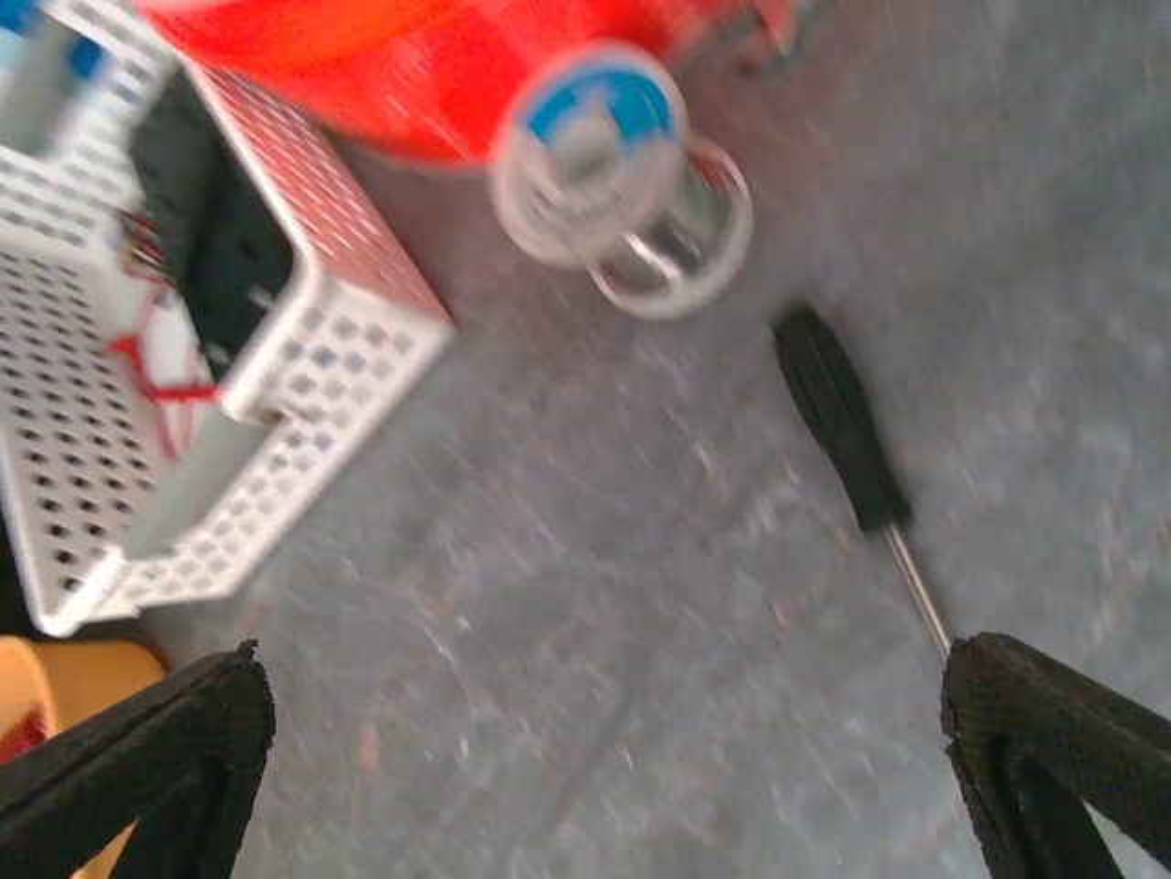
The true length of the solder spool located at (608, 187), not its pixel size, is 0.091 meters.
The solder spool located at (608, 187) is approximately 0.056 meters in width.
The depth of the white basket located at (355, 328) is 0.260 meters.
From the lens, the solder spool located at (608, 187) is about 0.202 meters away.
